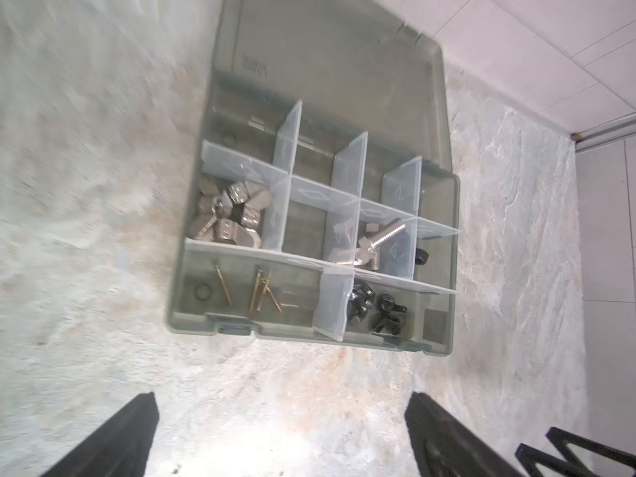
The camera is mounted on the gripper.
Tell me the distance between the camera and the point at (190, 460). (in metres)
0.208 m
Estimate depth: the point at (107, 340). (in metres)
0.190 m
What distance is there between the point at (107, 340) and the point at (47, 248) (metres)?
0.082 m
